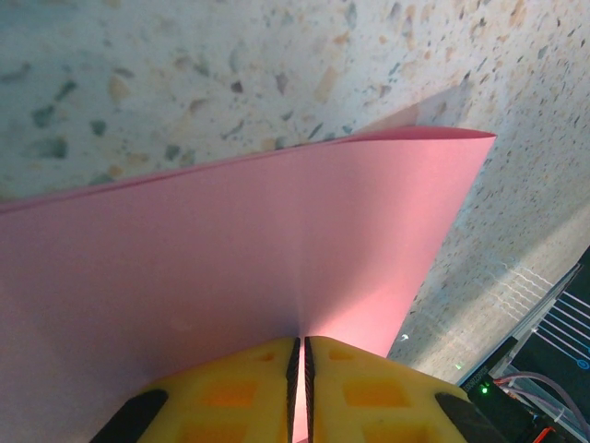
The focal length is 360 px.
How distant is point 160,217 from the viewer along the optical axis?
0.159 feet

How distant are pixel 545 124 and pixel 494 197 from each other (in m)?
0.03

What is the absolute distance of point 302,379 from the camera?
0.357 feet

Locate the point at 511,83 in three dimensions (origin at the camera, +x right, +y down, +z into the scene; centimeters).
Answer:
(5.7, -3.6, 9.4)

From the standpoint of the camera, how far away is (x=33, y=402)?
0.172 ft

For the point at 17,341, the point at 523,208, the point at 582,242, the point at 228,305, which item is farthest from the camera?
the point at 582,242

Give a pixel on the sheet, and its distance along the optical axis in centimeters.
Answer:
[231, 250], 6.0 centimeters

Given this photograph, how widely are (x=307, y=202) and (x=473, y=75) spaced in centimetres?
5.1

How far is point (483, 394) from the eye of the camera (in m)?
0.41

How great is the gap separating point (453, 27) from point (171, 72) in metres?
0.06

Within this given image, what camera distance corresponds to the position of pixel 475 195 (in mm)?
120

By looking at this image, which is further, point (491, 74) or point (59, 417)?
point (491, 74)

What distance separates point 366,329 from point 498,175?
0.231ft

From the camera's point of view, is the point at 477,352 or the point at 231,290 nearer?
the point at 231,290

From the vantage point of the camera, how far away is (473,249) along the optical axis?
0.15 m

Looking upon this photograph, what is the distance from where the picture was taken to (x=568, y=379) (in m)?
0.65

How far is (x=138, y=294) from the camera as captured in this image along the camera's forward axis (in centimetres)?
5.3

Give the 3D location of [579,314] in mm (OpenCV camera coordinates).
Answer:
(480, 157, 599)
